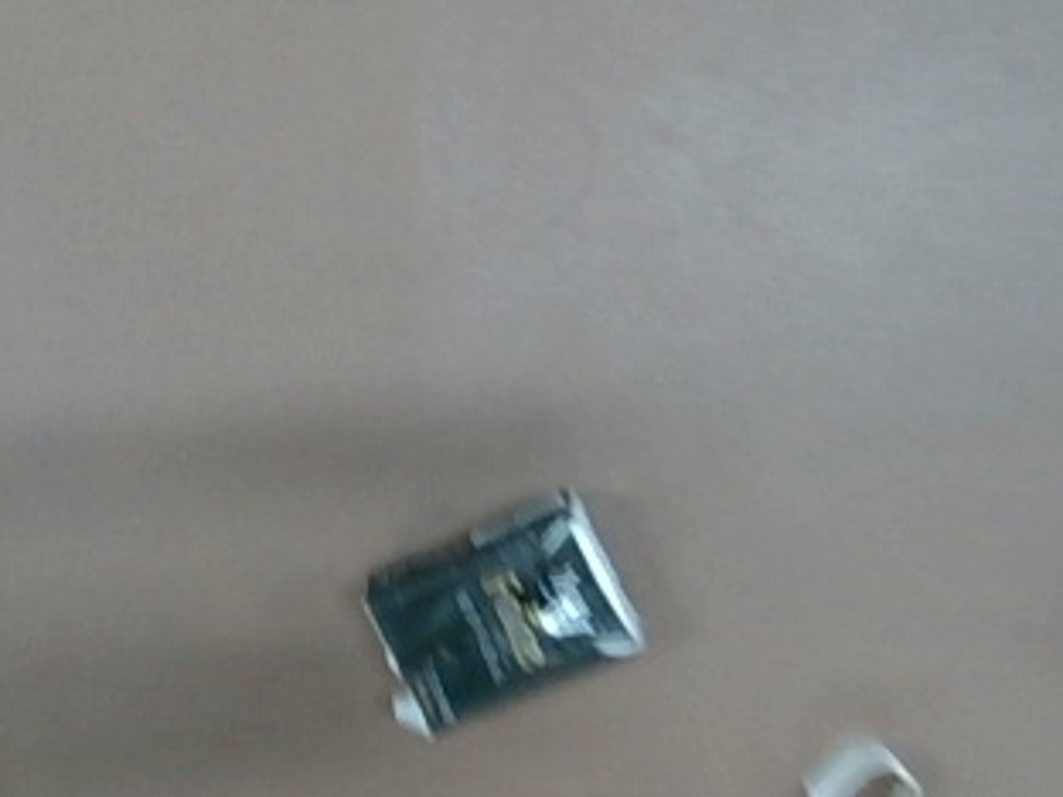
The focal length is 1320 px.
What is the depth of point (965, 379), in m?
0.417
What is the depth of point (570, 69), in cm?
41.0
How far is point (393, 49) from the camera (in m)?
0.411
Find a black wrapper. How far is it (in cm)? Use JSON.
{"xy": [502, 618], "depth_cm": 41.3}
